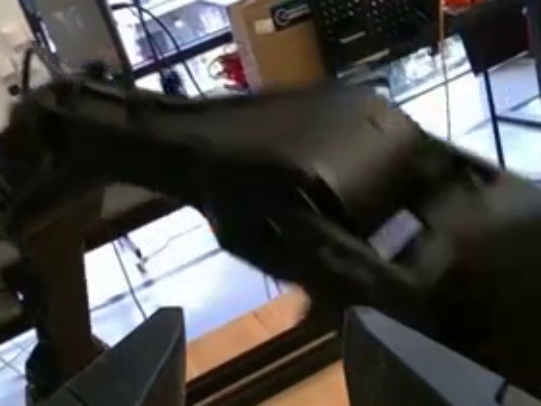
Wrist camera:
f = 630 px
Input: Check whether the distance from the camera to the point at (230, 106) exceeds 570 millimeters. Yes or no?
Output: No.
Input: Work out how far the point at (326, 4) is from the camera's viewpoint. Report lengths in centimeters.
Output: 227.6
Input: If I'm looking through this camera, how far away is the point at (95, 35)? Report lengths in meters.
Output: 1.010
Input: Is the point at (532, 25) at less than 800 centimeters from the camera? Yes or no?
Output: Yes.
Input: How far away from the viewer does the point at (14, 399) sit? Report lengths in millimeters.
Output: 2442
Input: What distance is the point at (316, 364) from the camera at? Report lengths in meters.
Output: 0.717
